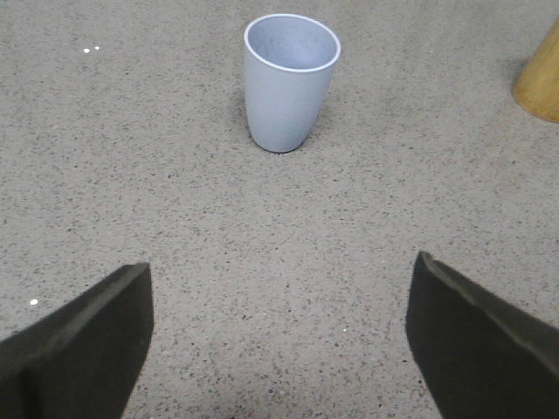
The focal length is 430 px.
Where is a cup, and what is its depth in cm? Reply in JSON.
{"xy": [292, 51], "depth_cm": 38.9}
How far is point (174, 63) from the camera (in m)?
0.477
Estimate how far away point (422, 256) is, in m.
0.106
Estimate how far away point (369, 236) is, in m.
0.365
